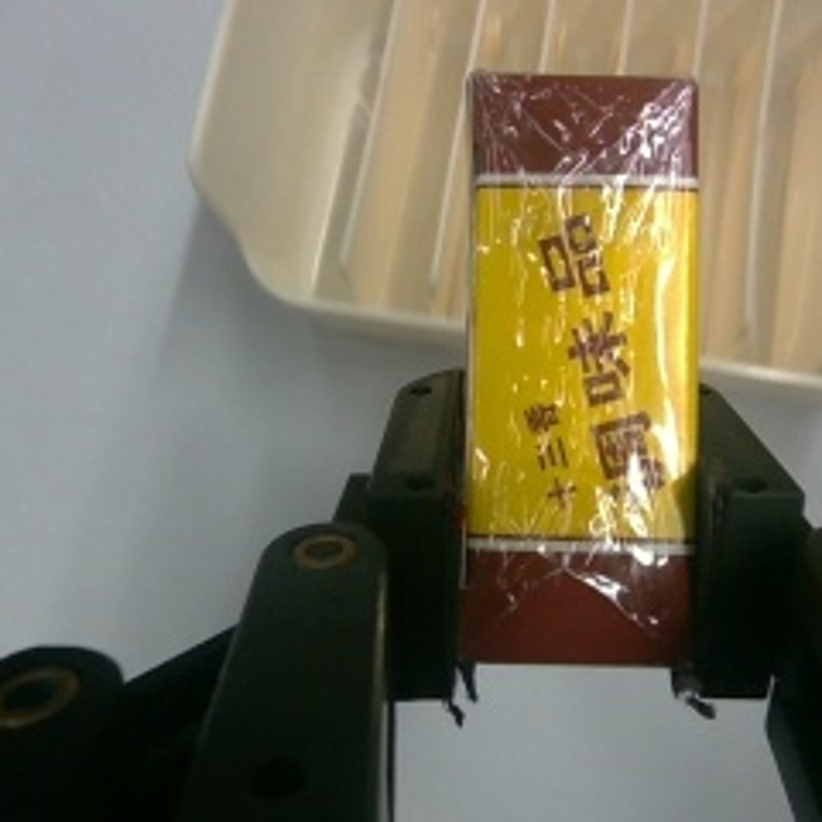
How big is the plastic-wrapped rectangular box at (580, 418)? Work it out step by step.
Actual size ≈ 6.5 cm
Opposite edges: (576, 663), (587, 77)
Size in the image = √((587 - 576)² + (663 - 77)²) = 586 px
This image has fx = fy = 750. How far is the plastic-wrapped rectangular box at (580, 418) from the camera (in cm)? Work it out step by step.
Distance from the camera = focal length · actual size / size in the image = 750 · 6.5 / 586 = 8.3 cm
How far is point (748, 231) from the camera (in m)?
0.289
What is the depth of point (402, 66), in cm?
28.5
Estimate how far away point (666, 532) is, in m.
0.083
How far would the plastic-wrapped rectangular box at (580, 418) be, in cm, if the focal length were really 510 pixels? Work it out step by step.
Distance from the camera = focal length · actual size / size in the image = 510 · 6.5 / 586 = 5.7 cm
